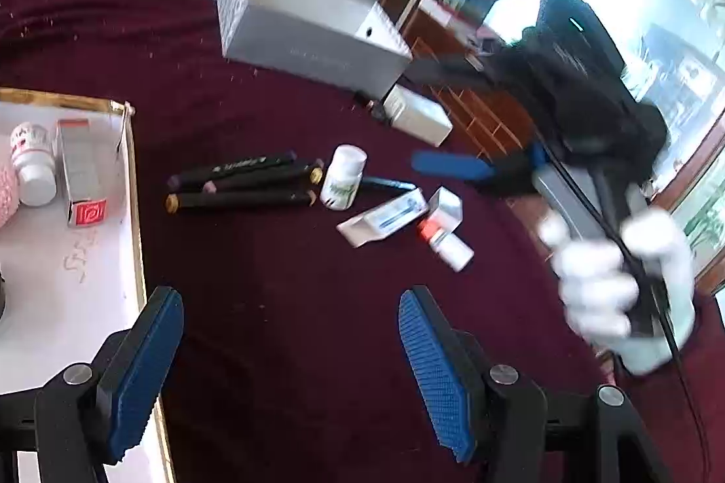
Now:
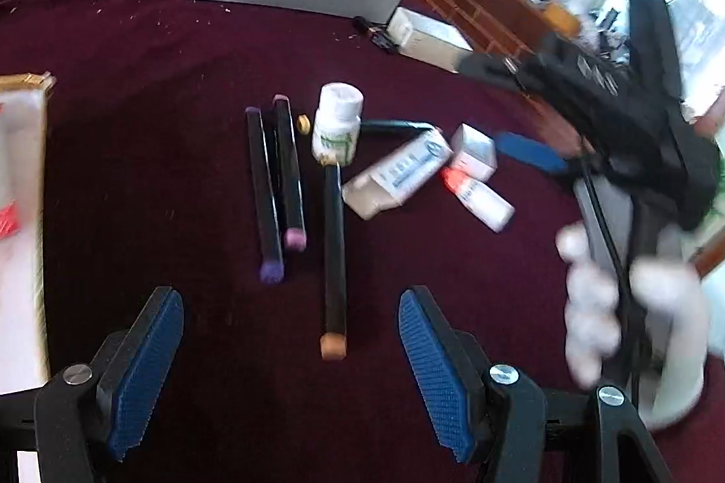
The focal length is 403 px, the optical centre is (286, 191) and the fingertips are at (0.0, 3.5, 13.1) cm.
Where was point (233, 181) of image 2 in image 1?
[260, 211]
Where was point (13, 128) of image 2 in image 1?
[98, 141]
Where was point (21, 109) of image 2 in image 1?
[104, 127]
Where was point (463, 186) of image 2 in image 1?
[435, 235]
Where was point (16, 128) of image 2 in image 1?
[100, 141]
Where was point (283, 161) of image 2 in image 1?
[300, 200]
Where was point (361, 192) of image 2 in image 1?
[354, 227]
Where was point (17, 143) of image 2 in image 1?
[102, 153]
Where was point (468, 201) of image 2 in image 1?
[438, 247]
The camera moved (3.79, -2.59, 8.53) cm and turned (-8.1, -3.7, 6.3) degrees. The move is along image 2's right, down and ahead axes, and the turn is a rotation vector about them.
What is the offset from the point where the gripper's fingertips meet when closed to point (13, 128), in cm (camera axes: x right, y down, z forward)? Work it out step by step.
In image 1: (98, 141)
Lens distortion: too large to triangulate
Depth ≈ 21.5 cm
Right of the camera ≈ -17.7 cm
Down from the camera ≈ -4.1 cm
From the fingertips = (right, down, depth) - fingertips = (-17.7, -4.1, 21.5) - (0.0, 3.5, 13.1) = (-17.7, -7.6, 8.4) cm
Is that point where the fingertips would close? no
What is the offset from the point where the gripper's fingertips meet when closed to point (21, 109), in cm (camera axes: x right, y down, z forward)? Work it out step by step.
In image 1: (104, 127)
Lens distortion: too large to triangulate
Depth ≈ 23.0 cm
Right of the camera ≈ -18.3 cm
Down from the camera ≈ -5.6 cm
From the fingertips = (right, down, depth) - fingertips = (-18.3, -5.6, 23.0) - (0.0, 3.5, 13.1) = (-18.3, -9.1, 9.9) cm
Is that point where the fingertips would close? no
